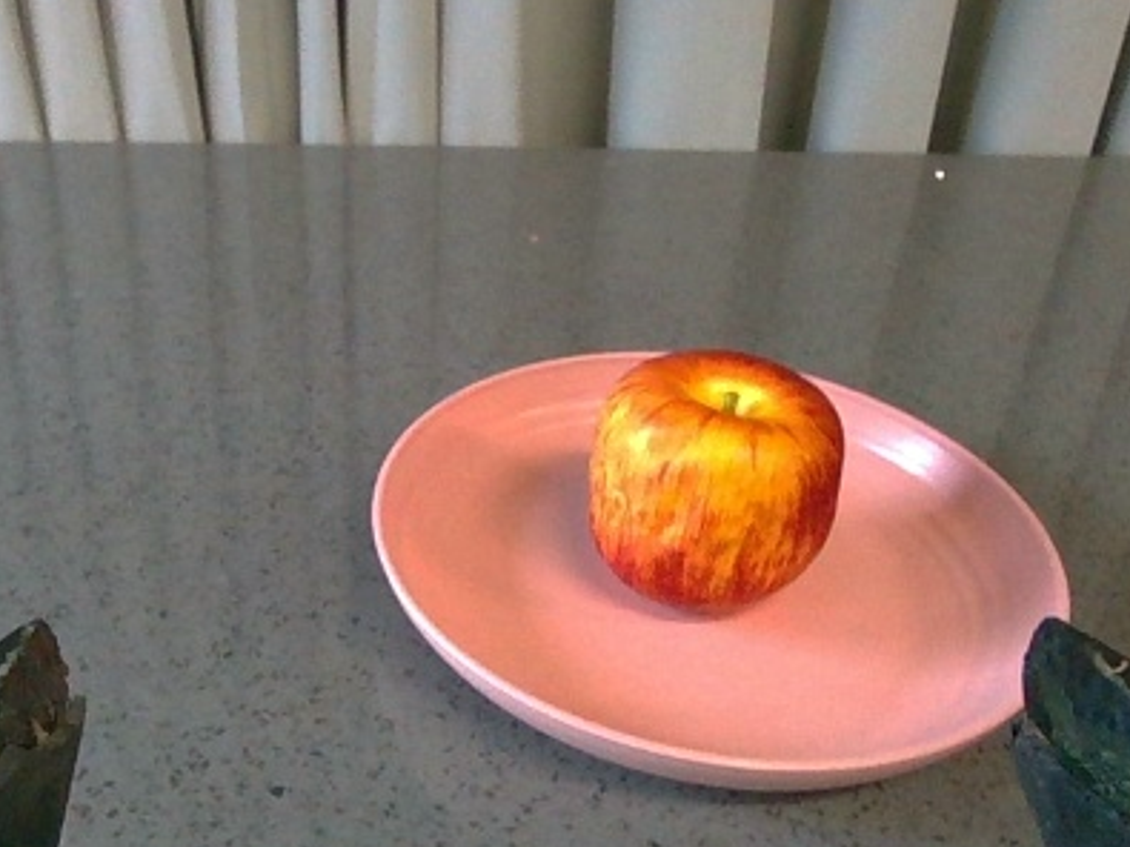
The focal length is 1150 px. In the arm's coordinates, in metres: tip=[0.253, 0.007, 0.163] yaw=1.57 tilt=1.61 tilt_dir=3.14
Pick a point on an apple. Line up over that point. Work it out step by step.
Apple: at (719, 444)
Spot straight below the gripper: below the image
Gap right in the image ~ 0.071 m
Gap up in the image ~ 0.173 m
Image right, in the arm's axes = (cos(yaw), sin(yaw)) = (cos(1.57), sin(1.57)) = (0.001, 1.000)
Image up, in the arm's axes = (-sin(yaw), cos(yaw)) = (-1.000, 0.001)
Move = gap right * image right + gap up * image up = 0.071 * (0.001, 1.000) + 0.173 * (-1.000, 0.001) = (-0.173, 0.071) m
Target = tip + move = (0.253, 0.007) + (-0.173, 0.071) = (0.080, 0.078) m
Distance to move = sqrt((-0.173)**2 + 0.071**2) = 0.187 m
Lined up already (within 0.02 m)? 0.187 >= 0.02, so no
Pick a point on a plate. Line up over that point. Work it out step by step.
Plate: at (871, 668)
Spot straight below the gripper: below the image
Gap right in the image ~ 0.117 m
Gap up in the image ~ 0.157 m
Image right, in the arm's axes = (cos(yaw), sin(yaw)) = (cos(1.57), sin(1.57)) = (0.001, 1.000)
Image up, in the arm's axes = (-sin(yaw), cos(yaw)) = (-1.000, 0.001)
Move = gap right * image right + gap up * image up = 0.117 * (0.001, 1.000) + 0.157 * (-1.000, 0.001) = (-0.157, 0.117) m
Target = tip + move = (0.253, 0.007) + (-0.157, 0.117) = (0.096, 0.124) m
Distance to move = sqrt((-0.157)**2 + 0.117**2) = 0.196 m
Lined up already (within 0.02 m)? 0.196 >= 0.02, so no
